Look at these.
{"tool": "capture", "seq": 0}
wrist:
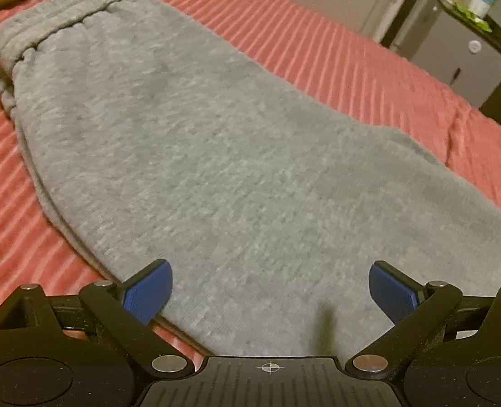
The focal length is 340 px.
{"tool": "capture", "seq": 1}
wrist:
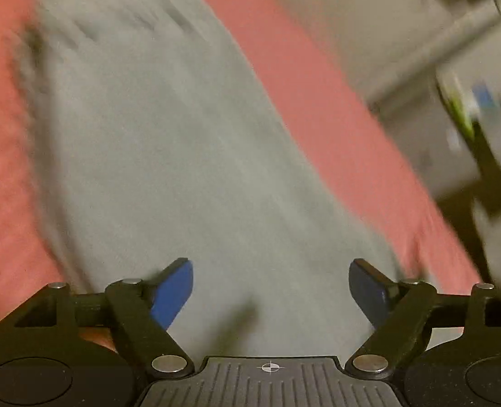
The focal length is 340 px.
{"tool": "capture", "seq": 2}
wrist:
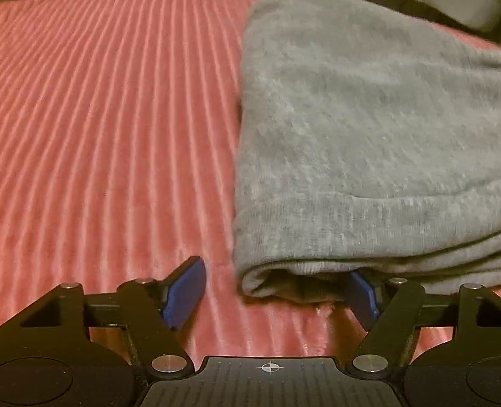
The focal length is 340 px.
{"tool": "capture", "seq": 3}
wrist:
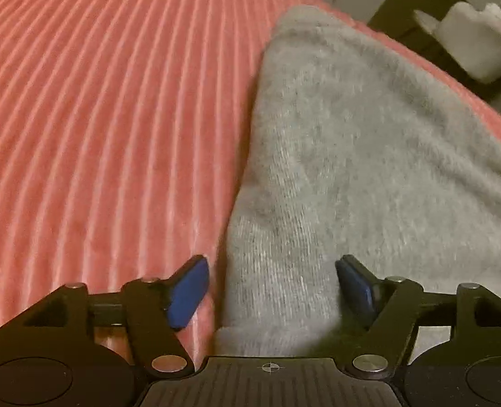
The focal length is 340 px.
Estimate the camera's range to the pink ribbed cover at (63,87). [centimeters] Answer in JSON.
{"result_cm": 18.4}

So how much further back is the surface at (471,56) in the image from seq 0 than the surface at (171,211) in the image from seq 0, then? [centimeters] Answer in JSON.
{"result_cm": 90.6}

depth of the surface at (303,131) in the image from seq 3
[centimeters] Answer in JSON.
{"result_cm": 17.1}

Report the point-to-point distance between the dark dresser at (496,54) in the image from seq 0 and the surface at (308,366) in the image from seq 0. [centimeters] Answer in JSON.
{"result_cm": 152.5}

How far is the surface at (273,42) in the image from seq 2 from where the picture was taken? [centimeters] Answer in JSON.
{"result_cm": 20.7}

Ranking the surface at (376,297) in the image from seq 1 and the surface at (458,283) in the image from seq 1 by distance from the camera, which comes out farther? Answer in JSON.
{"result": "surface at (458,283) in the image from seq 1"}

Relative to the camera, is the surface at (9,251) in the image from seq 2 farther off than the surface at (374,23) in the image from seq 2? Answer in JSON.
{"result": false}

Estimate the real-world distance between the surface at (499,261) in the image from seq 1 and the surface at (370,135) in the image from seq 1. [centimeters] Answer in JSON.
{"result_cm": 123.5}

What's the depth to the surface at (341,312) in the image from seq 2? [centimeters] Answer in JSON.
{"result_cm": 15.0}

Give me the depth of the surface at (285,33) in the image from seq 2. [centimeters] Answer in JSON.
{"result_cm": 21.2}

